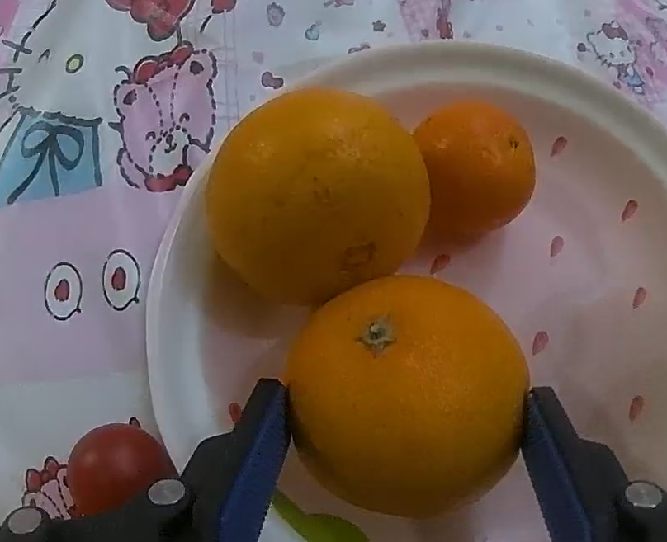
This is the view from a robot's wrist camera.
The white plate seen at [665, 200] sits 0.156 metres from the camera.
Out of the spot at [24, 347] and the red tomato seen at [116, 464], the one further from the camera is the spot at [24, 347].
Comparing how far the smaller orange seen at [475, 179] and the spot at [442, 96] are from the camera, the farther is the spot at [442, 96].
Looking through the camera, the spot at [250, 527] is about 0.082 metres away.
